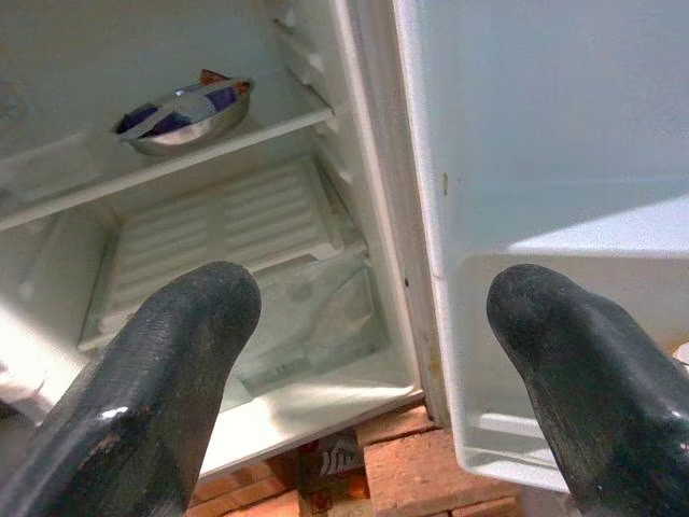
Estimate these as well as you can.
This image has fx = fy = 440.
1. Say the depth of the metal bowl at pixel (x=183, y=107). Measure in inches. Tell me briefly.
About 19.0 inches from the camera.
2. If you measured straight from the metal bowl at pixel (x=183, y=107) to the point at (x=673, y=254) with a ruler, what would you get? Measure in inches. Tell me briefly.
Roughly 18.4 inches in a straight line.
3. Along the viewing direction, how far away is the point at (x=294, y=374)? Measure in inches. Tell me briefly.
About 27.8 inches from the camera.
4. What's the depth to the point at (x=633, y=50)? Measure in inches. Answer in a sentence.
The point at (x=633, y=50) sits about 10.1 inches away.
5. Work out how far the point at (x=32, y=151) is from the camera's viewpoint. Measure in inches. Answer in a sentence.
Its depth is about 17.5 inches.
6. Which is farther away in this picture, the point at (x=673, y=254) or the point at (x=224, y=233)? Answer in a sentence.
The point at (x=224, y=233) is more distant.
7. How far apart, point to point, are the point at (x=294, y=374) and the point at (x=32, y=151)? Measure in inches. Answer in a sentence.
My estimate is 18.0 inches.
8. Does the point at (x=279, y=297) or the point at (x=574, y=151) sit farther from the camera? Tell me briefly.
The point at (x=279, y=297), I'd say.
